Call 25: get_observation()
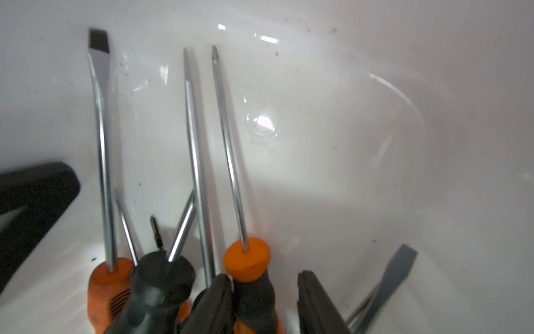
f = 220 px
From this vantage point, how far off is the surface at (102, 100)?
Roughly 0.088 metres
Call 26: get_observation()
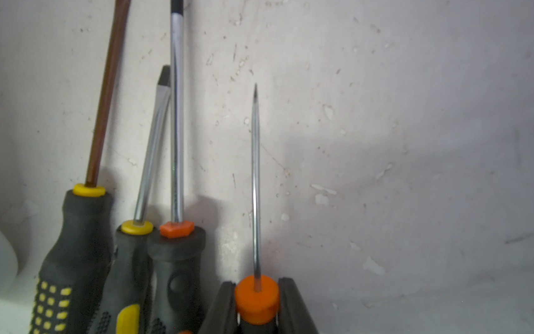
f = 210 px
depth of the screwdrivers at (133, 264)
Roughly 0.097 metres
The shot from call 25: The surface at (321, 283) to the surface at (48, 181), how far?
Roughly 0.126 metres
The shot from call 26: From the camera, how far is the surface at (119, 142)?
Roughly 0.108 metres
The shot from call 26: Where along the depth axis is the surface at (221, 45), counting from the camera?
Roughly 0.097 metres
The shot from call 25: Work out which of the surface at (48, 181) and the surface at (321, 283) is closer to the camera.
The surface at (48, 181)
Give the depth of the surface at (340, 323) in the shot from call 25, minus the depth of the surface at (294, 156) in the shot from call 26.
-0.026 metres
